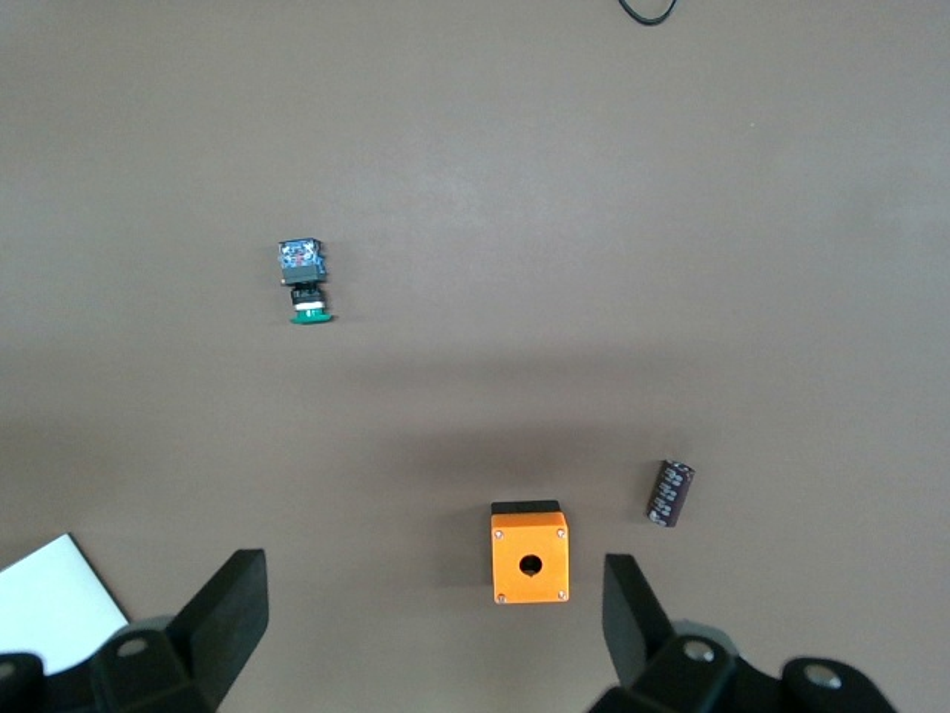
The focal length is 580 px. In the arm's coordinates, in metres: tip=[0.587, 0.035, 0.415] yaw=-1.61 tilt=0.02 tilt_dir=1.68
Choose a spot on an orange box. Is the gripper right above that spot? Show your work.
Orange box: pixel (529, 528)
Going straight down, the gripper lands at: (471, 368)
Offset right in the picture ~ 0.053 m
Offset up in the picture ~ -0.145 m
Picture right, in the arm's axes = (cos(yaw), sin(yaw)) = (cos(-1.61), sin(-1.61)) = (-0.039, -0.999)
Picture up, in the arm's axes = (-sin(yaw), cos(yaw)) = (0.999, -0.039)
Move = offset right * picture right + offset up * picture up = 0.053 * (-0.039, -0.999) + (-0.145) * (0.999, -0.039) = (-0.147, -0.047) m
New position = tip + move = (0.587, 0.035) + (-0.147, -0.047) = (0.440, -0.012) m
Length of the move = sqrt((-0.147)**2 + (-0.047)**2) = 0.154 m
Lined up (within 0.02 m)? 0.154 >= 0.02, so no
